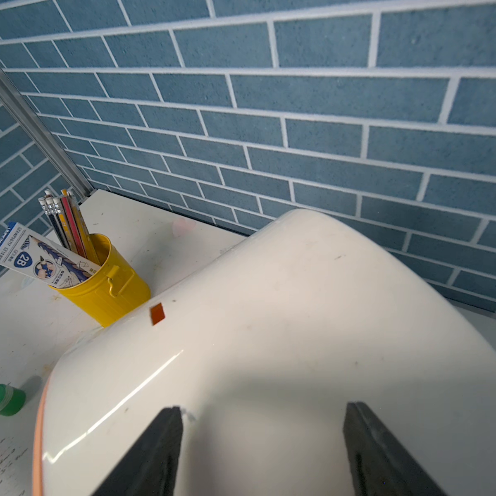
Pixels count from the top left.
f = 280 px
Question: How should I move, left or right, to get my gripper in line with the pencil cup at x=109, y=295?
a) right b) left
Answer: b) left

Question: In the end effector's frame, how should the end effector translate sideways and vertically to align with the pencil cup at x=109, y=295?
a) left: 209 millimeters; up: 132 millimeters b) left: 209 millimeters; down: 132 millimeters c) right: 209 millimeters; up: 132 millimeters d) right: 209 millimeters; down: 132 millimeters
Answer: b) left: 209 millimeters; down: 132 millimeters

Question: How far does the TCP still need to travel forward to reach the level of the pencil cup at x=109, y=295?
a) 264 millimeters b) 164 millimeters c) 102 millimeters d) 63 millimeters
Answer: a) 264 millimeters

